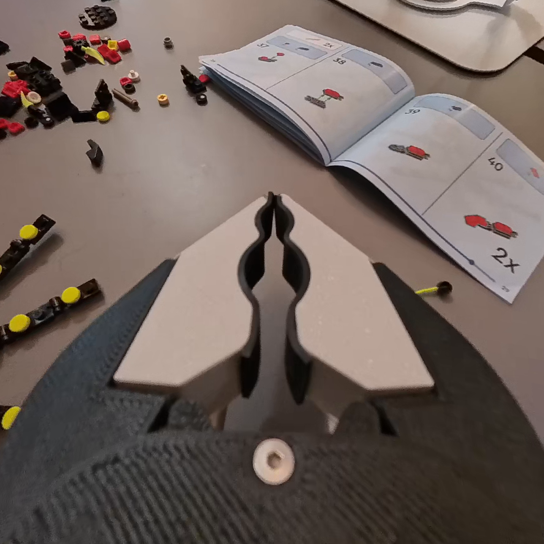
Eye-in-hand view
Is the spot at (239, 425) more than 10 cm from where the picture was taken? Yes
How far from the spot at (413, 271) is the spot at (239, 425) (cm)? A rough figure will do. I get 12 cm.
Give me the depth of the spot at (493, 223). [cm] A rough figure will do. Estimated at 19 cm.
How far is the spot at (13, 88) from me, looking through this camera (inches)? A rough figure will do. Close to 9 in.
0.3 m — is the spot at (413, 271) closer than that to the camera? Yes
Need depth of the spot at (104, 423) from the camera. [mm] I'd say 63 mm.
